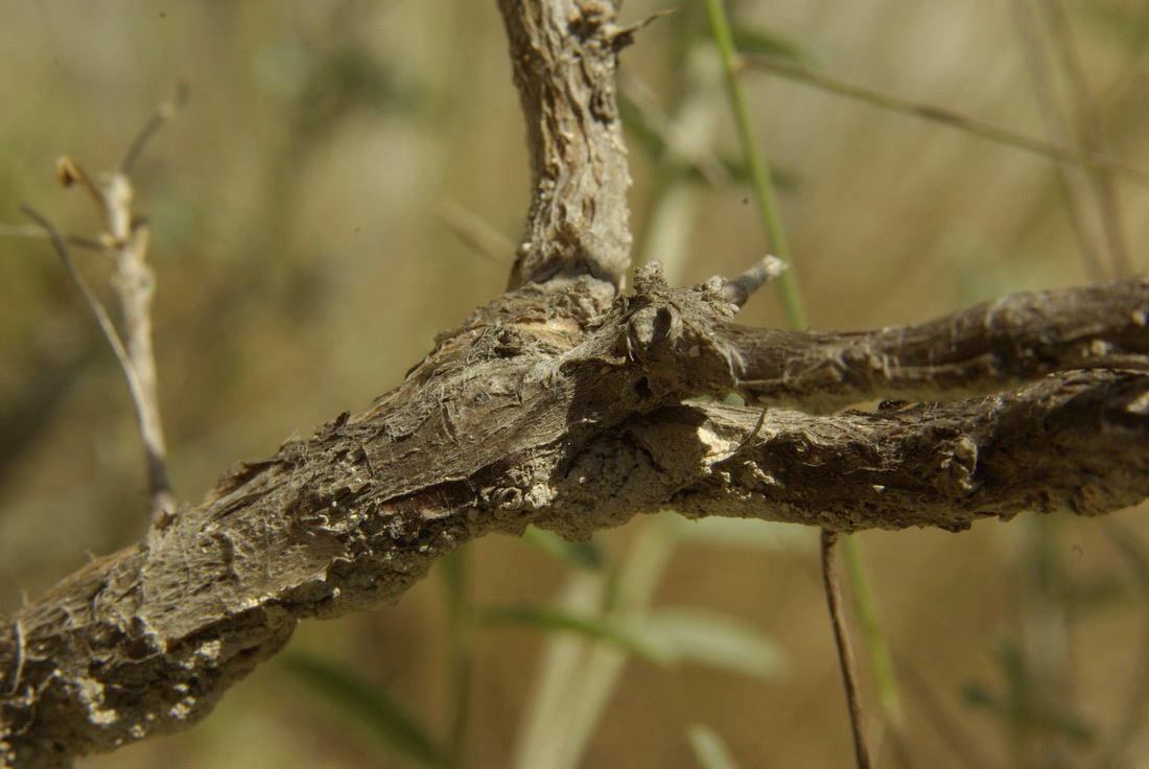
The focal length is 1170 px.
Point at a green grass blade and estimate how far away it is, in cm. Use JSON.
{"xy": [583, 627], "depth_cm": 15.3}
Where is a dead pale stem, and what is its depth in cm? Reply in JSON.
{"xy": [129, 295], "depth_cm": 12.8}
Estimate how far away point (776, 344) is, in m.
0.09
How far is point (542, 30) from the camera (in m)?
0.11
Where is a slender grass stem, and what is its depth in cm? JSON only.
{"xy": [459, 653], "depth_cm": 15.5}
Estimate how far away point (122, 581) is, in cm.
10.5
